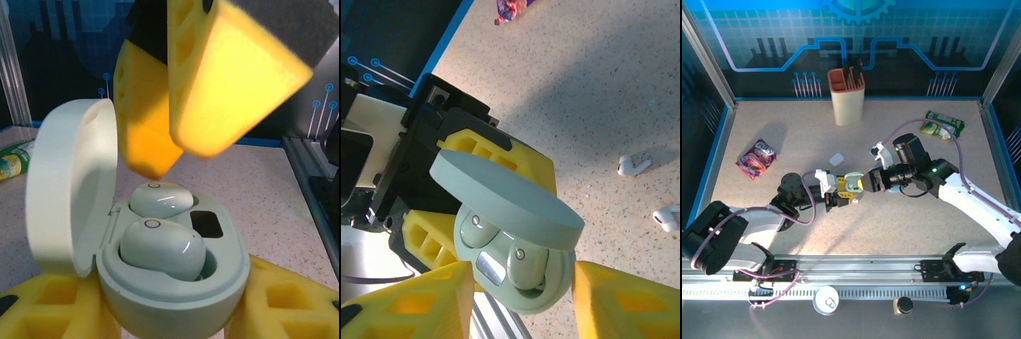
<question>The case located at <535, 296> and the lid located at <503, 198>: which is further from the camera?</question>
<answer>case</answer>
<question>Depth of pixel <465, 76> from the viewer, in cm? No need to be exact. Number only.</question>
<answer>52</answer>
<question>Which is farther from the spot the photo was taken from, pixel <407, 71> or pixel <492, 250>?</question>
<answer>pixel <407, 71></answer>
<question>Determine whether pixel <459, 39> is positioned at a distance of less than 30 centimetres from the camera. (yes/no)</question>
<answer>no</answer>
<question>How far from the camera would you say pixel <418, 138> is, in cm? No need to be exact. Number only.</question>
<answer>15</answer>
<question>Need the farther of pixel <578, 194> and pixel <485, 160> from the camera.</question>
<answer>pixel <578, 194></answer>
